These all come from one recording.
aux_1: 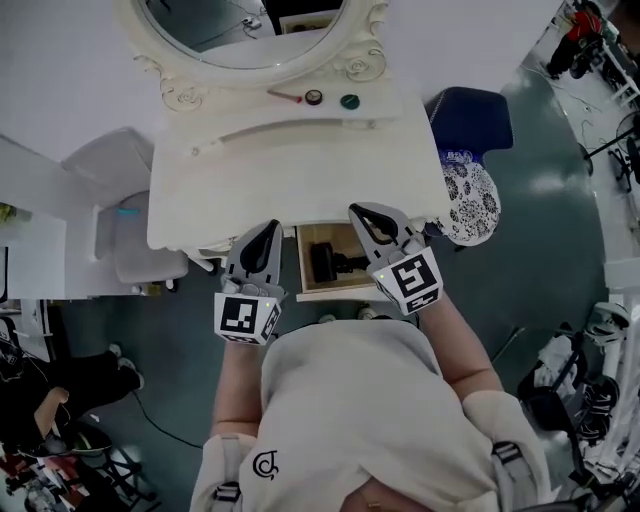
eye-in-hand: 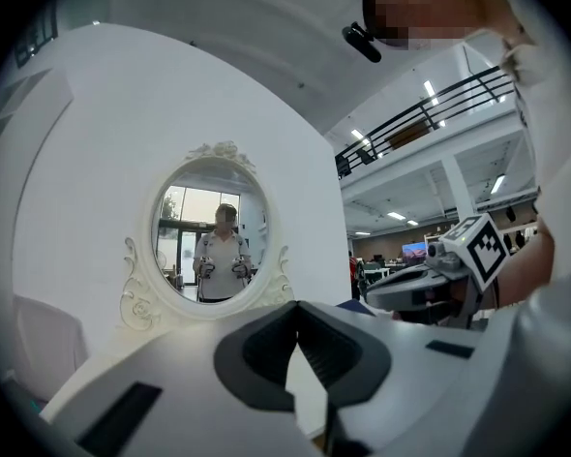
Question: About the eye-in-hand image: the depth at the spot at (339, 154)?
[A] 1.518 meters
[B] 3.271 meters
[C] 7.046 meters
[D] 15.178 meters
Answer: B

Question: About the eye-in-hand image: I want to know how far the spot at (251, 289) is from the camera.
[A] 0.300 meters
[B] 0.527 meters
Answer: B

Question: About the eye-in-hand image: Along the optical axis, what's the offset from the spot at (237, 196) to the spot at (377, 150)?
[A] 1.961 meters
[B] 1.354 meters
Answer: A

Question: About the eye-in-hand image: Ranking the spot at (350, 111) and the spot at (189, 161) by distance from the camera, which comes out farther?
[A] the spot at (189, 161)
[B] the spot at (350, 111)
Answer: B

